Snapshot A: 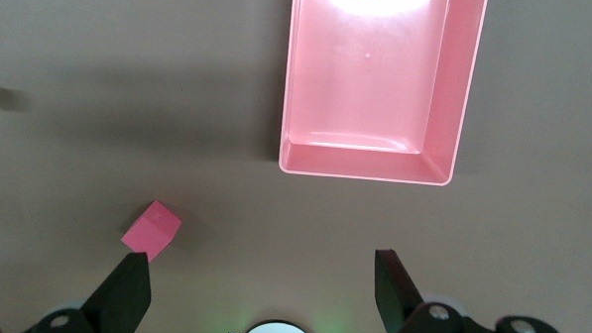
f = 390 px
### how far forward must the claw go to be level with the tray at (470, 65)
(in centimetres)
34.3 cm

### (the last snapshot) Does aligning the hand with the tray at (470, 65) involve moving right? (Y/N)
Y

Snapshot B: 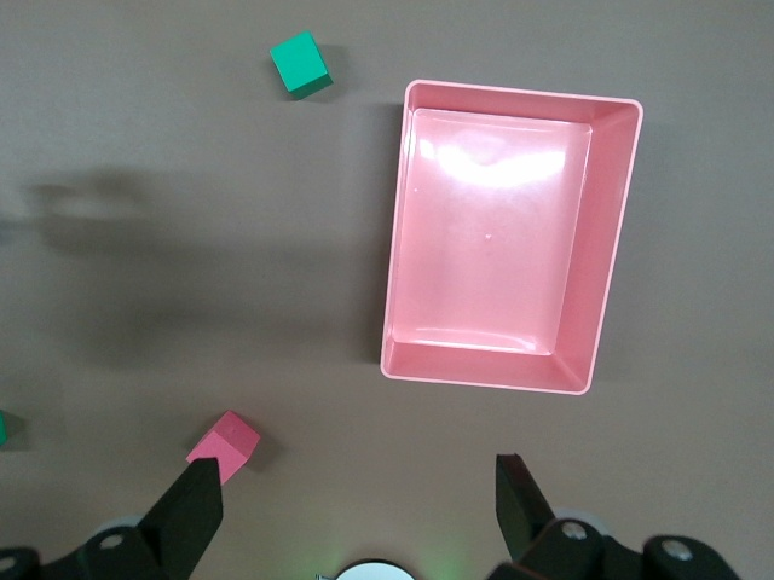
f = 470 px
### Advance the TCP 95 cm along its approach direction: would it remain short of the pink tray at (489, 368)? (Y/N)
N

